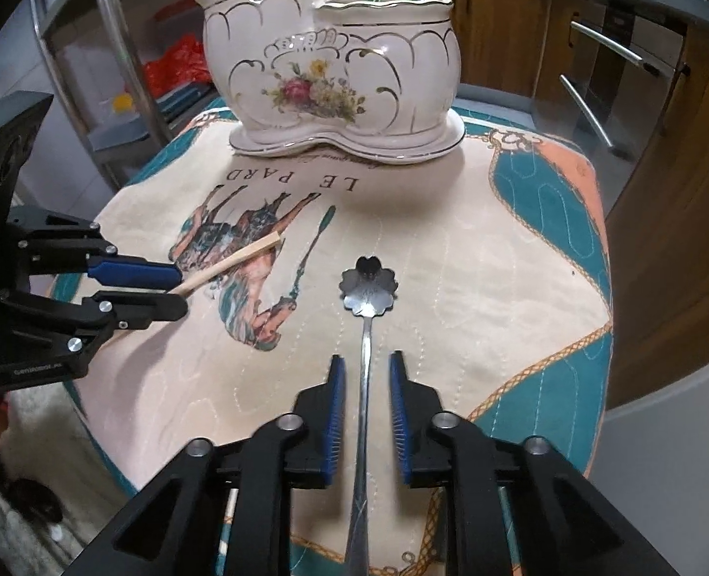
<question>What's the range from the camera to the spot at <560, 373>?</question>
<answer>~11.1 centimeters.</answer>
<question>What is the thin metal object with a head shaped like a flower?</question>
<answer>A spoon</answer>
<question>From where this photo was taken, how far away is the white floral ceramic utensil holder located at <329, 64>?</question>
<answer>~13.4 centimeters.</answer>
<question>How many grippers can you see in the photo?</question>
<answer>There are two grippers.</answer>
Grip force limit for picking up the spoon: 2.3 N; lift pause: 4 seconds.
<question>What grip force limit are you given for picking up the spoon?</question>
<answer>The grip force limit is 2.3 N.</answer>
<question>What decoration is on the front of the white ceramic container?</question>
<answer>It has a bouquet of colorful flowers framed by curling metallic lines.</answer>
